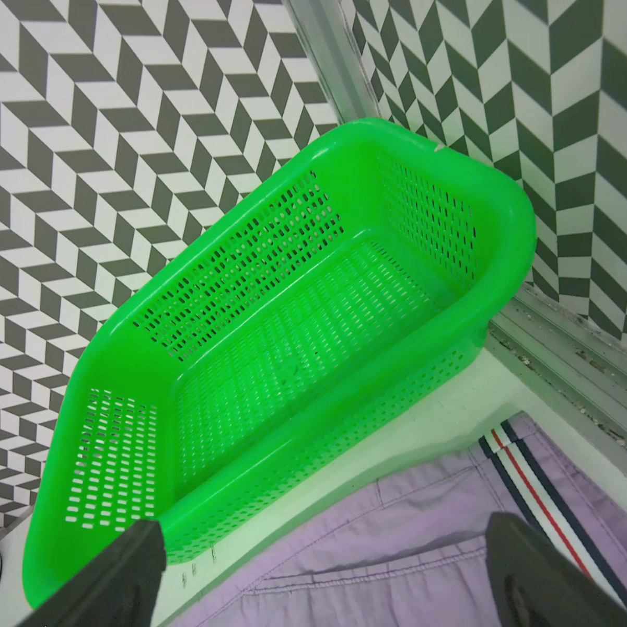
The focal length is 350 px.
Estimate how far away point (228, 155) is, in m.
0.36
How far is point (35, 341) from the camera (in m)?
0.38
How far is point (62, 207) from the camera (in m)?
0.33
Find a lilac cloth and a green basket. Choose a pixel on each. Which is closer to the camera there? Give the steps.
Lilac cloth: pixel (381, 562), depth ≈ 20.9 cm
Green basket: pixel (325, 305), depth ≈ 35.0 cm
Comparison: 20.9 < 35.0
Answer: lilac cloth
